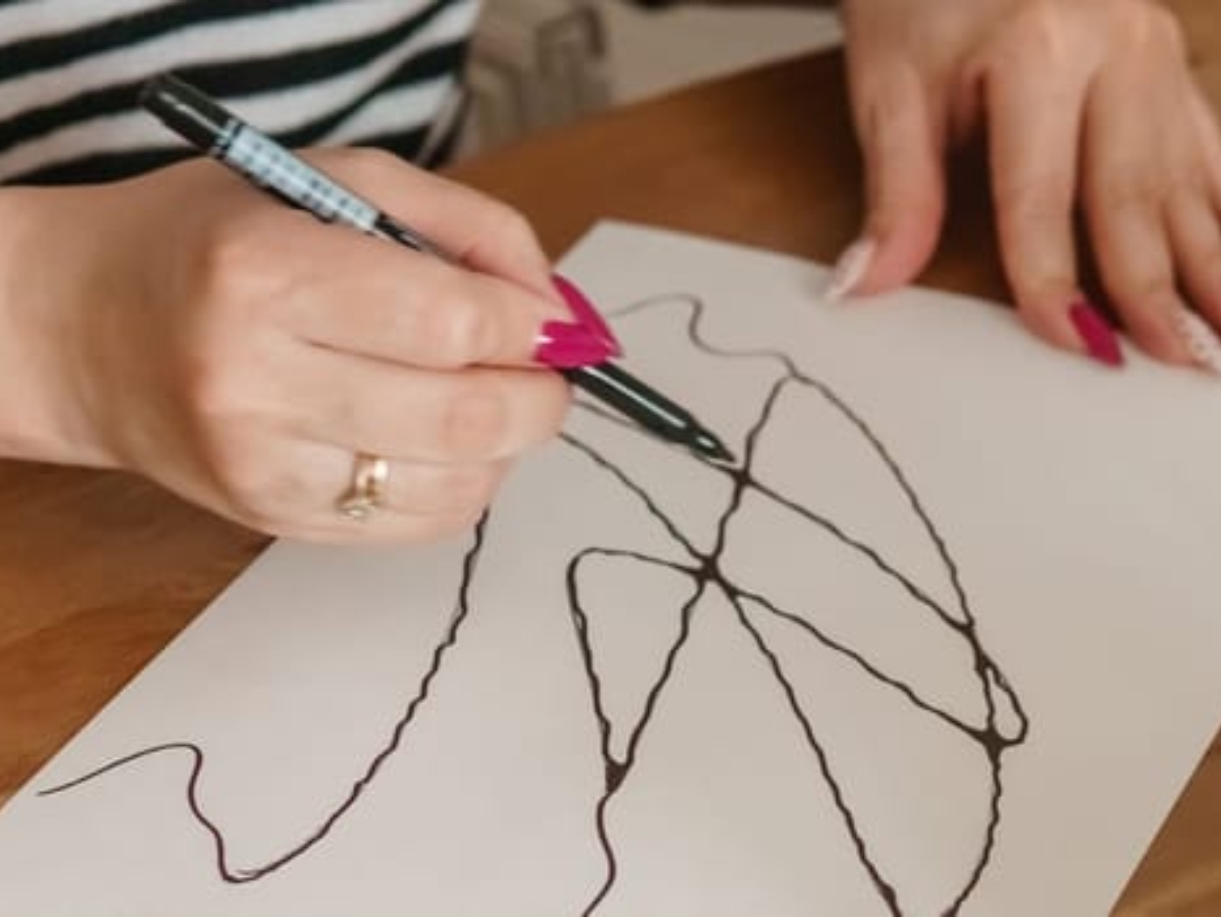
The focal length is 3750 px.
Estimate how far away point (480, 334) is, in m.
0.692
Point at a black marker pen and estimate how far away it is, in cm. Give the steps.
Position in the image: (381, 224)
Opposite edges: (142, 87), (732, 454)
Apparent size = sqrt((732 - 142)^2 + (454 - 87)^2) = 695 px
Actual size: about 13.0 cm
Distance = focal length * actual size / apparent size = 3750 * 13.0 / 695 = 70.1 cm
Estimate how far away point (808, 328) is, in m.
0.818
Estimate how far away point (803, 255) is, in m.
0.848
